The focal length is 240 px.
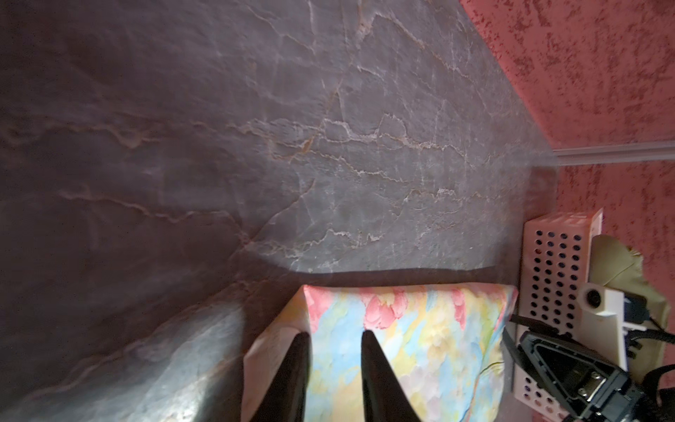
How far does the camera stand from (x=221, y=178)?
98mm

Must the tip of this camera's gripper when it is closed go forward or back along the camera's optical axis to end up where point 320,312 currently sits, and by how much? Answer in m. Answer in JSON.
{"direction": "forward", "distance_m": 0.023}

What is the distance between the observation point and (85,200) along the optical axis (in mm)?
73

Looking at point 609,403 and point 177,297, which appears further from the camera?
point 609,403

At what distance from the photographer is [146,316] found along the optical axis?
0.085 m

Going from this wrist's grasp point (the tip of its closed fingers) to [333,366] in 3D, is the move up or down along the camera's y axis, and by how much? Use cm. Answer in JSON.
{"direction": "down", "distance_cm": 2.5}

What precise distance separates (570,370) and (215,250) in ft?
1.240

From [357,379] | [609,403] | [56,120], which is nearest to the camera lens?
[56,120]

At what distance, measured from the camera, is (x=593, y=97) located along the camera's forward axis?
0.380 m

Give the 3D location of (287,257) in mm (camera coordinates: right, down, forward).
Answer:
(-24, 23, 120)

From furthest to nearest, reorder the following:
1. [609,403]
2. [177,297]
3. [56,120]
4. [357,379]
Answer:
1. [609,403]
2. [357,379]
3. [177,297]
4. [56,120]

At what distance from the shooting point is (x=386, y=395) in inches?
2.53

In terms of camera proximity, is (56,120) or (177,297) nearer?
(56,120)

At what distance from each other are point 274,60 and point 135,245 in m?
0.091

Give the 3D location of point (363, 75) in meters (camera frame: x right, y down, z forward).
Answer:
(0.018, -0.077, 0.146)

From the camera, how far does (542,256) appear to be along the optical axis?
39.8cm

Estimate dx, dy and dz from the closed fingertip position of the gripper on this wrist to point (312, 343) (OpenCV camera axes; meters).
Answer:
(-0.011, 0.008, 0.016)

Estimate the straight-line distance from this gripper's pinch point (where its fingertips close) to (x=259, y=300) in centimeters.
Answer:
4.1

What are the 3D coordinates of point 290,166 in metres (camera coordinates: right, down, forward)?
(-0.022, -0.020, 0.118)

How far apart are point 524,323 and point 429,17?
1.199 feet

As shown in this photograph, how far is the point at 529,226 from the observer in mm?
413

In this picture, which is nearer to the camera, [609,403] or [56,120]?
[56,120]

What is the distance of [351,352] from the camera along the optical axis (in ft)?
0.425

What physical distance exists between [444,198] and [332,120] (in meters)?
0.144

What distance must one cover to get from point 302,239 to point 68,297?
0.275 ft

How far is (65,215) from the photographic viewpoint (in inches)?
2.79

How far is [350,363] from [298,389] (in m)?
0.066
